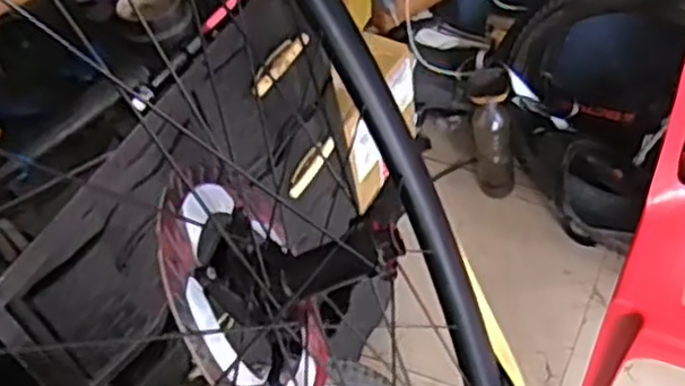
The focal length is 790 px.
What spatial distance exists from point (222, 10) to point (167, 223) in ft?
2.312

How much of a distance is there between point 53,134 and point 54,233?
4.83 inches

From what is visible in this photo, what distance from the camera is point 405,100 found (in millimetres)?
1694

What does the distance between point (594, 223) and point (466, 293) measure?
114.5 cm

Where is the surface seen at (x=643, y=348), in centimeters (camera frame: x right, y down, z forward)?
(46.8, 24.0, 115.7)

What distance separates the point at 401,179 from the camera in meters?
0.677

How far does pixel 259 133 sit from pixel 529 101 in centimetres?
74.5

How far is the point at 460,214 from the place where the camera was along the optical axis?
1.974 metres

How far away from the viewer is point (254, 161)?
1.207 meters

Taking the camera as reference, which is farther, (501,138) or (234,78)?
(501,138)

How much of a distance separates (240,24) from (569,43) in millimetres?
928

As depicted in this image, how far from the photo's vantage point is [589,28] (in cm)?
172.6

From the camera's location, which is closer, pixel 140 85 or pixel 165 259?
pixel 165 259

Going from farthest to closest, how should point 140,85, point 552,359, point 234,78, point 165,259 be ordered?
point 552,359, point 234,78, point 140,85, point 165,259

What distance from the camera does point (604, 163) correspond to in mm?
1814

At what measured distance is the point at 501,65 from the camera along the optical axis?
172.2cm

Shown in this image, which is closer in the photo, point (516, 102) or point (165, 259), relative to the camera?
point (165, 259)

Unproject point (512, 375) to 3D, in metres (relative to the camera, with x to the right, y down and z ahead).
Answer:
(0.150, 0.161, 0.672)

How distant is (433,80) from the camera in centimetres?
182.8

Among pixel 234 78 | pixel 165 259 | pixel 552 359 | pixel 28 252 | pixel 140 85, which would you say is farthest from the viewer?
pixel 552 359

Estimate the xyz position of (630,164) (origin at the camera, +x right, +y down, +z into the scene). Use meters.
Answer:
(0.679, -0.070, 1.792)

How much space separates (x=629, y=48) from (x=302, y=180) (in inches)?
33.67

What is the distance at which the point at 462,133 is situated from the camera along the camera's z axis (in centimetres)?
204.1
